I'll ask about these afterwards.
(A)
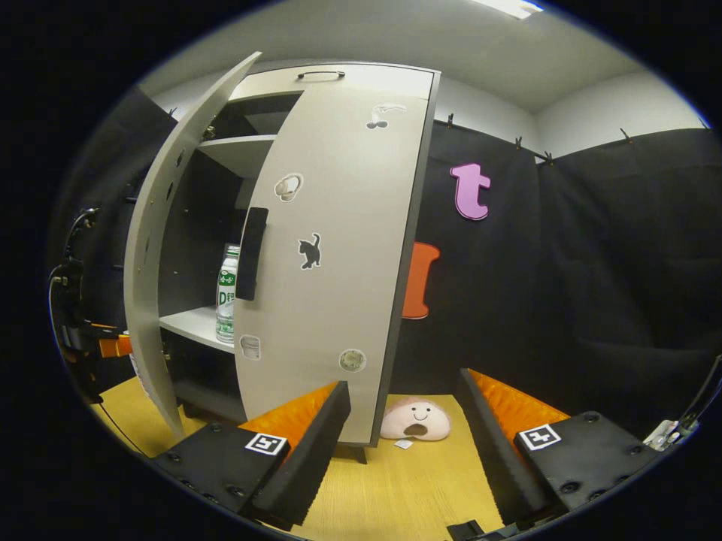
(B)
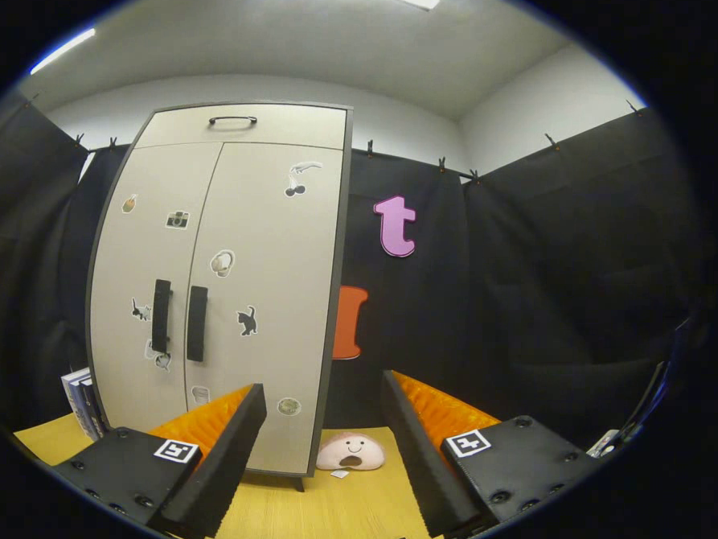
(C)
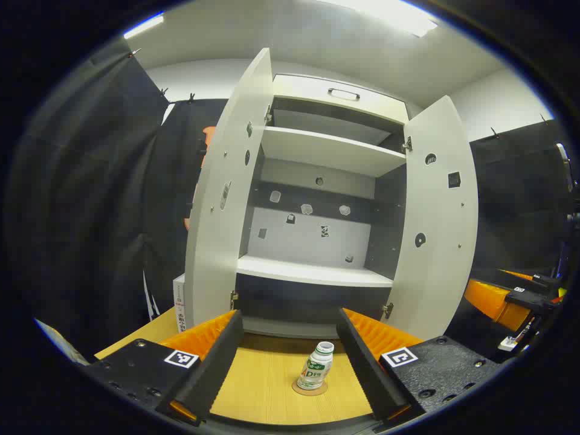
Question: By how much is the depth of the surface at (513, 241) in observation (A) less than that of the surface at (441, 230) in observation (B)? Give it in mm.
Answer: 273 millimeters.

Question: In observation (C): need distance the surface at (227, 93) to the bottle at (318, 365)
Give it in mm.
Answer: 1567 millimeters.

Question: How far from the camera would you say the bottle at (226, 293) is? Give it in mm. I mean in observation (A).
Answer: 407 millimeters.

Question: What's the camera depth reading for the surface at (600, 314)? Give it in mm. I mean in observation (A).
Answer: 575 millimeters.

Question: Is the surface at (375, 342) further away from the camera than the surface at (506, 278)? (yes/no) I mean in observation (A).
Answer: No.

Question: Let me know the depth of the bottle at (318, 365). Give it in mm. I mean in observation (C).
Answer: 302 millimeters.

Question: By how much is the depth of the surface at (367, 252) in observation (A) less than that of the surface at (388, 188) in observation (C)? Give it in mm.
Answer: 268 millimeters.

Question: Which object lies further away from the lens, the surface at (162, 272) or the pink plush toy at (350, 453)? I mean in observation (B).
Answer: The pink plush toy at (350, 453).

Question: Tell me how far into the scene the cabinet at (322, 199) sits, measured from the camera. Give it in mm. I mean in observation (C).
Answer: 771 millimeters.

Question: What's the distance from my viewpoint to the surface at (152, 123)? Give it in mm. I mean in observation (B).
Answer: 440 millimeters.

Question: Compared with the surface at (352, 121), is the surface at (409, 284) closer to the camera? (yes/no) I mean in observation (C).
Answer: Yes.

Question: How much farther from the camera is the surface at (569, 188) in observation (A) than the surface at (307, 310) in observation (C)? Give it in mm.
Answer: 141 millimeters.

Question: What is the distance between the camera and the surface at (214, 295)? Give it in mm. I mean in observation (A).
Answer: 665 millimeters.

